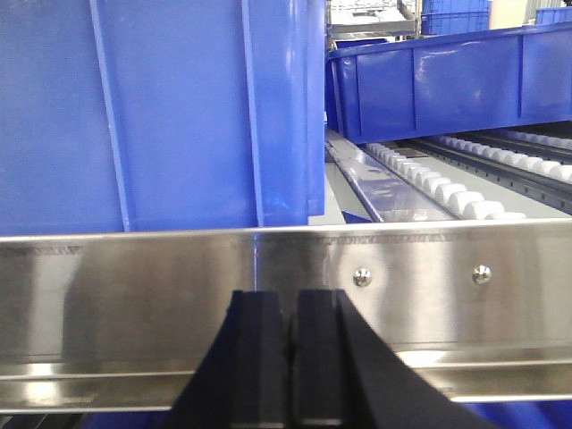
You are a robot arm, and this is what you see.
Which object lies further away from the lens, point (549, 165) or point (244, 357)?
The farther one is point (549, 165).

Which object lies further away from the lens, point (63, 112) or point (332, 372)?
The farther one is point (63, 112).

From where this photo was taken, how far away is point (466, 363)?
I'd say 23.3 cm.

